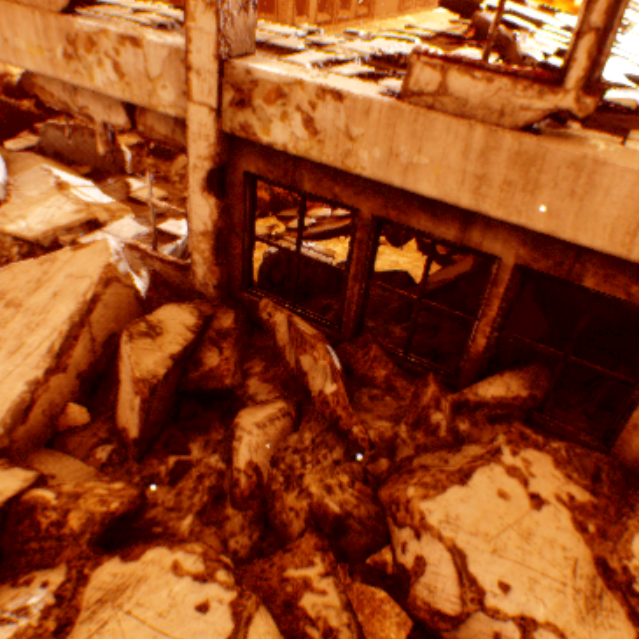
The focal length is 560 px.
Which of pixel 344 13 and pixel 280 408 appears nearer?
pixel 280 408

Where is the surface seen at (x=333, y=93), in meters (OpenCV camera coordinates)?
(0.12, -1.94, 4.80)

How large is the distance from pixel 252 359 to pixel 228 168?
2.12m

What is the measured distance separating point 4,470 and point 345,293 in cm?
369

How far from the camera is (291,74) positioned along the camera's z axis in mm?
5014

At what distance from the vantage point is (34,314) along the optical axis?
5.96 meters

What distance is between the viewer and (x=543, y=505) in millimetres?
4652

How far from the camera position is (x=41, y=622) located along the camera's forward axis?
366 centimetres

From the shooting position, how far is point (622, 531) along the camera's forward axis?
15.2 ft

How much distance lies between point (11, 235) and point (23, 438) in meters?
3.78

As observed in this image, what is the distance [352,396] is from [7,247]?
573 centimetres

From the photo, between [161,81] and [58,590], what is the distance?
4.67m

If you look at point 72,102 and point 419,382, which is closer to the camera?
point 419,382

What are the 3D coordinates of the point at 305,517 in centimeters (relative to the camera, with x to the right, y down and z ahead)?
(-12, 172, 488)

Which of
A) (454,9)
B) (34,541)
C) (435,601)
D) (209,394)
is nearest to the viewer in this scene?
(435,601)

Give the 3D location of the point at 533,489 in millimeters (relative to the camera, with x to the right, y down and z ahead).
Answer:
(1794, 1424, 4729)

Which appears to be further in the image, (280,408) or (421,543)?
(280,408)

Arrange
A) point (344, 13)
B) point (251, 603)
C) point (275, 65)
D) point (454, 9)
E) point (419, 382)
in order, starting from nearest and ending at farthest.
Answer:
point (251, 603) < point (275, 65) < point (419, 382) < point (454, 9) < point (344, 13)

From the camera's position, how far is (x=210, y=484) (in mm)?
5356

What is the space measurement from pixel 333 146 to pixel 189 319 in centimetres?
251

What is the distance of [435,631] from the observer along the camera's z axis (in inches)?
161

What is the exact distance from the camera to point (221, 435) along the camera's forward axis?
591 centimetres

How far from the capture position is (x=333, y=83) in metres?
4.92
